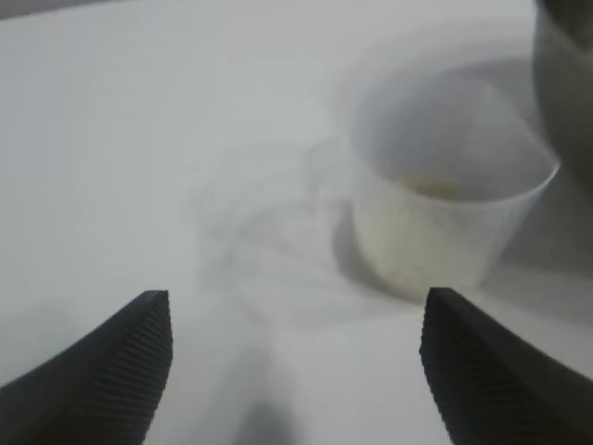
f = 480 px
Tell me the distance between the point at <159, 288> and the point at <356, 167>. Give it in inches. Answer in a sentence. The distance is about 5 inches.
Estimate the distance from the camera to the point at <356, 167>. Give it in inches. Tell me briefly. 11 inches.
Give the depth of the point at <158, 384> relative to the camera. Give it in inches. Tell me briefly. 4 inches or so.
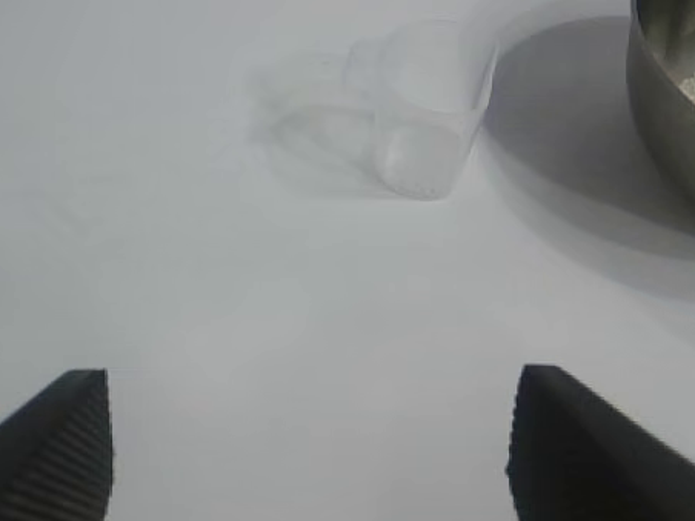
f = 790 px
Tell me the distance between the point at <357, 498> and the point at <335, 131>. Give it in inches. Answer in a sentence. The distance is about 8 inches.
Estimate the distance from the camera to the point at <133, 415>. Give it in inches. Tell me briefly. 15 inches.
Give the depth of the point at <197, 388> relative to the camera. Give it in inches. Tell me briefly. 15 inches or so.
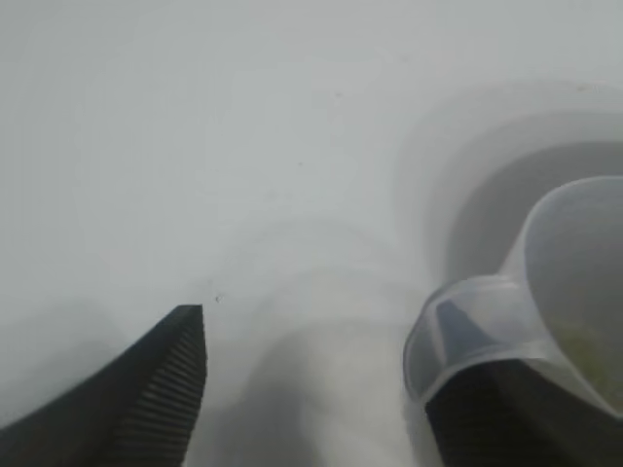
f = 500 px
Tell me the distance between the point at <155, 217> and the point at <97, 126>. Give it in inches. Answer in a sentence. The distance is about 3 inches.
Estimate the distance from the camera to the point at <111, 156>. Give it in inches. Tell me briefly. 9 inches.
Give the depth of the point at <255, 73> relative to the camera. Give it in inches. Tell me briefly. 11 inches or so.
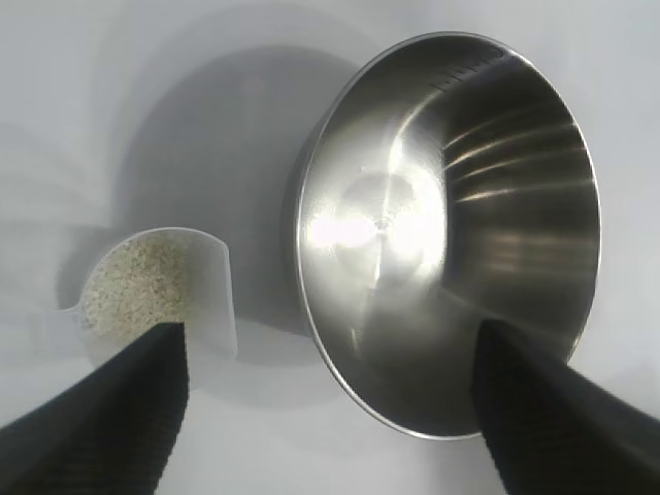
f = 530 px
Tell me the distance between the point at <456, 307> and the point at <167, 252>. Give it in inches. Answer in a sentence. The distance is about 8 inches.
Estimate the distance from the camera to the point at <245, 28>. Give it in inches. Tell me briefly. 13 inches.
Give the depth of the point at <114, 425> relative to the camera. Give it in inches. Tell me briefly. 3 inches or so.
